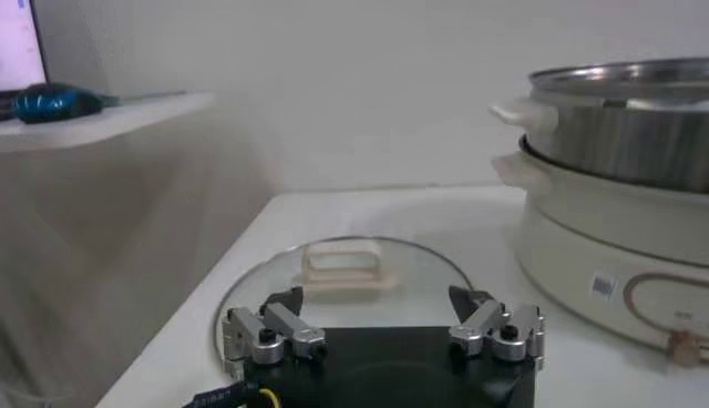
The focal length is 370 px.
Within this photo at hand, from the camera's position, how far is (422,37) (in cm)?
62.2

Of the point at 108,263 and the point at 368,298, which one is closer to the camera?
the point at 368,298

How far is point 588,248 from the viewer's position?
316mm

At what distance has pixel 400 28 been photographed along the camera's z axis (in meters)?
0.620

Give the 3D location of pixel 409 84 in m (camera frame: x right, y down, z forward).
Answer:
(0.092, -0.220, 0.654)

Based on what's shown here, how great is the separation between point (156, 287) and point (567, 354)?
0.877m

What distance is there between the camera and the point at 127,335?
94.3cm

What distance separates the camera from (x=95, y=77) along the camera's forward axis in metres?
0.691

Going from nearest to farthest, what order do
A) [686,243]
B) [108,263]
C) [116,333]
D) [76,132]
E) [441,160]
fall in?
[686,243] < [76,132] < [441,160] < [108,263] < [116,333]

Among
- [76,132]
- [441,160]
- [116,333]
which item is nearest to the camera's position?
[76,132]

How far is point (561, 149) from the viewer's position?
319 mm

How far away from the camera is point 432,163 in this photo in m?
0.707

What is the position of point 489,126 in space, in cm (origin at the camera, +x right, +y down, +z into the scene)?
(24.2, -14.8, 67.1)

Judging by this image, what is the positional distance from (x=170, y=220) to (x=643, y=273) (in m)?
0.822

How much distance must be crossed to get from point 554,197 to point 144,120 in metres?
0.447

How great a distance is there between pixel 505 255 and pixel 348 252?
0.722 feet

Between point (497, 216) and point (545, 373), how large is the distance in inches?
12.40

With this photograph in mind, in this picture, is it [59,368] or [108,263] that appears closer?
[108,263]

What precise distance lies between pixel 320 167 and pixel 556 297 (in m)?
0.490

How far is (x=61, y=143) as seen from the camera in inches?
12.94

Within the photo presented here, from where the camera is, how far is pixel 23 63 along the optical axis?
59.8cm

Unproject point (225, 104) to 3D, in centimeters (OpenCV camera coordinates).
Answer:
(-25.4, -19.6, 69.4)

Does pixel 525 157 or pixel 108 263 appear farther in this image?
pixel 108 263
